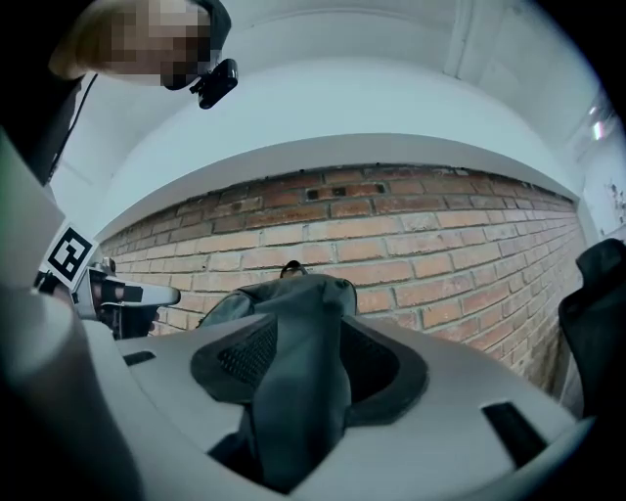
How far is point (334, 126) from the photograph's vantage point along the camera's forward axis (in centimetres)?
29.4

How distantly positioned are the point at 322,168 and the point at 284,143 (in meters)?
0.163

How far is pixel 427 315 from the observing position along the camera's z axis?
26.6 cm

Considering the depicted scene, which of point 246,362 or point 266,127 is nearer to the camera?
point 246,362

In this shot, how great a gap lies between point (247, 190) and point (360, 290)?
0.444 m

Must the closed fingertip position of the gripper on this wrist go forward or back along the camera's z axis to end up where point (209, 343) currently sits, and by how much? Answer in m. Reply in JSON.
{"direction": "back", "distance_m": 0.059}

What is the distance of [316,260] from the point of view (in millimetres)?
344

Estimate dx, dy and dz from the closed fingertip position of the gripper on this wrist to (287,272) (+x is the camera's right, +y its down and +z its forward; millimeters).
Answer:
(-47, 7, 235)

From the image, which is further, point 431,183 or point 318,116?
point 431,183

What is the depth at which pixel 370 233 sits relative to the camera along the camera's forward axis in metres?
0.346

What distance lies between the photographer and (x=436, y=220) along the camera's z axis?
32.9cm

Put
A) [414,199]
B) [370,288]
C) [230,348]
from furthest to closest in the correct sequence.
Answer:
[414,199] > [370,288] > [230,348]

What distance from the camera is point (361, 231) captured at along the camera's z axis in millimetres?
351

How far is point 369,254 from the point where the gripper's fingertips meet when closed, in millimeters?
269

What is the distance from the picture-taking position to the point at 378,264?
1.051ft

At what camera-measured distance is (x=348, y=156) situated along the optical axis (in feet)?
1.123

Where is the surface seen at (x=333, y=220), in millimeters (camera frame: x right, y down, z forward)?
(59, -67, 370)

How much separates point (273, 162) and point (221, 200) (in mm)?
241

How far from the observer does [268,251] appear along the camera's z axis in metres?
0.368

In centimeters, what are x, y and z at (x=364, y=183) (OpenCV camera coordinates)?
(15.7, -18.2, 39.3)

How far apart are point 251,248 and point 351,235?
0.259 metres

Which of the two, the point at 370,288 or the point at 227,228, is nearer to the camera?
the point at 370,288

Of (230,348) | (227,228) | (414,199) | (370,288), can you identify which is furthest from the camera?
(227,228)

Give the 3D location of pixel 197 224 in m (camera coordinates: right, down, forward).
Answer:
(-0.394, -0.078, 0.442)

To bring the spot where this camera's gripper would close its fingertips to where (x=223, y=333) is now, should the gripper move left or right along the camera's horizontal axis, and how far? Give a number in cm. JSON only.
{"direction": "left", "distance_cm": 3.5}

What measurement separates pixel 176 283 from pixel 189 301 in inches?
3.72

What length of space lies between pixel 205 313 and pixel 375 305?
1.412 feet
